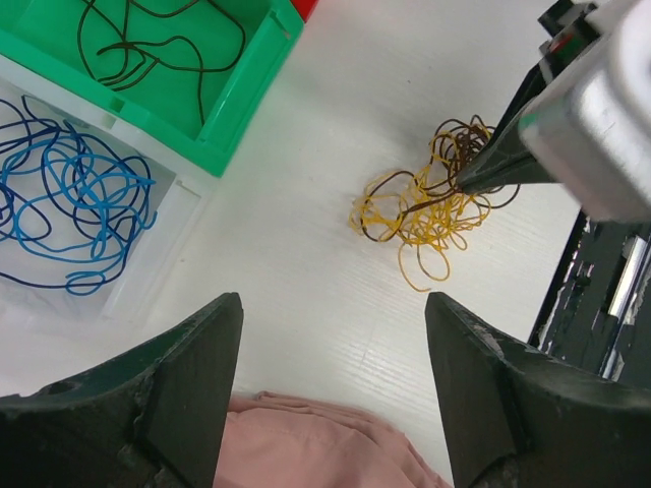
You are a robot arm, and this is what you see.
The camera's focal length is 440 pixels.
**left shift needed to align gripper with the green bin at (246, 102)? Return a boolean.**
true

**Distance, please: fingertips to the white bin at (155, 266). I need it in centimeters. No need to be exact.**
17 cm from the fingertips.

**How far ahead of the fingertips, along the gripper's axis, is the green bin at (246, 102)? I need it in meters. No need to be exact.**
0.17 m ahead.

